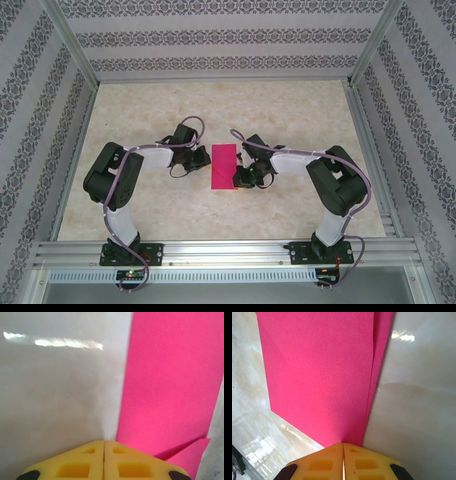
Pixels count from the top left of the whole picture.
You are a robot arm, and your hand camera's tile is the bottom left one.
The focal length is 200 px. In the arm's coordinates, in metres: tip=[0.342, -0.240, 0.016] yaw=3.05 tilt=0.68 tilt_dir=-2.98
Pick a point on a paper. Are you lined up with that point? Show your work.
Paper: at (177, 360)
Going straight down, the gripper lands at: (103, 449)
Error right in the picture ≈ 0.049 m
Error up in the picture ≈ 0.037 m
Picture right, in the arm's axes = (cos(yaw), sin(yaw)) = (cos(3.05), sin(3.05)) = (-0.996, 0.091)
Picture up, in the arm's axes = (-sin(yaw), cos(yaw)) = (-0.091, -0.996)
Move = error right · picture right + error up · picture up = 0.049 · (-0.996, 0.091) + 0.037 · (-0.091, -0.996) = (-0.052, -0.032) m
Target = tip + move = (0.342, -0.240) + (-0.052, -0.032) = (0.290, -0.272) m
Length of the move = √((-0.052)² + (-0.032)²) = 0.061 m
Lined up (within 0.02 m)? 0.061 ≥ 0.02, so no
